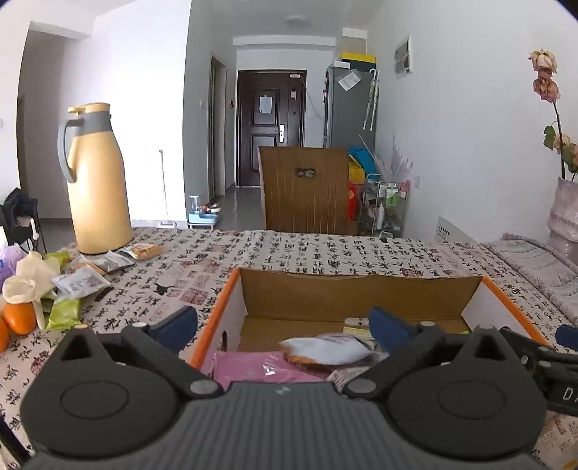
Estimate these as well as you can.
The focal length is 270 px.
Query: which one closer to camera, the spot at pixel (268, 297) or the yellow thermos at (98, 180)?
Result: spot at pixel (268, 297)
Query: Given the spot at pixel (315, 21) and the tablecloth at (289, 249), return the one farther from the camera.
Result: spot at pixel (315, 21)
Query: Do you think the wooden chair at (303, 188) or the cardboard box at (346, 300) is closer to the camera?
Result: cardboard box
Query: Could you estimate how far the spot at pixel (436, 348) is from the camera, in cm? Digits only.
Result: 7.8
